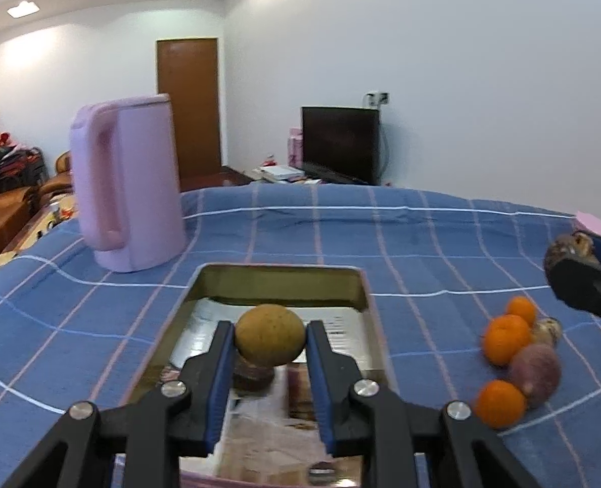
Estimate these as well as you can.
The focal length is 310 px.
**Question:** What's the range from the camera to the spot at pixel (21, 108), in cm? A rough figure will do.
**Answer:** 243 cm or so.

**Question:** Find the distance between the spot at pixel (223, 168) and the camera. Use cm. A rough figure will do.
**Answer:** Depth: 437 cm.

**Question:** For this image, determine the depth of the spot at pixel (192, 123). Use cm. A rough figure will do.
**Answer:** The depth is 389 cm.

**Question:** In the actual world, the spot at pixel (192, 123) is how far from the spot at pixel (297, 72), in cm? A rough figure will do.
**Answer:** 216 cm or so.

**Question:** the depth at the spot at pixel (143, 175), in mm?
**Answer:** Maybe 320 mm.

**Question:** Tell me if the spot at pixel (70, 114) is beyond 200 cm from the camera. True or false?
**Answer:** true

